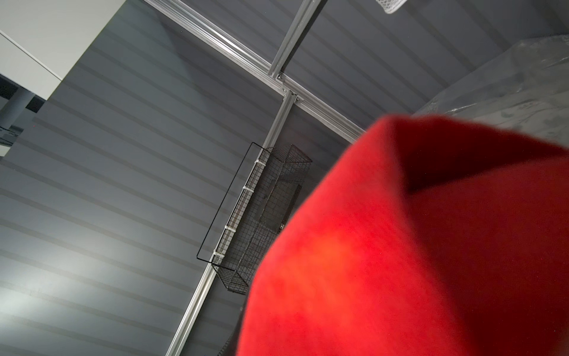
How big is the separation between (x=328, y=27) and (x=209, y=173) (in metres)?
0.492

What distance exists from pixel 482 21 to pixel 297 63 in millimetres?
423

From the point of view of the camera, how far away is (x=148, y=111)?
1.900 ft

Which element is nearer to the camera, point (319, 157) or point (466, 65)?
point (466, 65)

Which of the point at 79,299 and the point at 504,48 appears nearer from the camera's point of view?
the point at 504,48

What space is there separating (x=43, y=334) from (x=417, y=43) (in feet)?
3.423

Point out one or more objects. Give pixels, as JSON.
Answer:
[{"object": "wire basket", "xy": [261, 216]}]

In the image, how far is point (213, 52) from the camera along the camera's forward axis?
2.173ft

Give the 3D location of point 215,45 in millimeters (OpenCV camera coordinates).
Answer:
(-205, -402, 660)

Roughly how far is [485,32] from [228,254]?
0.749 meters

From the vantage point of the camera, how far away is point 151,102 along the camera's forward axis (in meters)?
0.584

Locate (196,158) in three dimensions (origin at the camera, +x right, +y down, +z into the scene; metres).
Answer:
(-0.245, -0.049, 0.607)

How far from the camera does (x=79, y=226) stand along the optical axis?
497 mm

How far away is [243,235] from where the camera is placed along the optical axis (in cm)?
62.4

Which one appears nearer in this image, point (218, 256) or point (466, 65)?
point (466, 65)

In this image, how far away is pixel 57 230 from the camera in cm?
48.3

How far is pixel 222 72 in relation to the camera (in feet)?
2.180

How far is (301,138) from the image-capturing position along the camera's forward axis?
72.7 centimetres
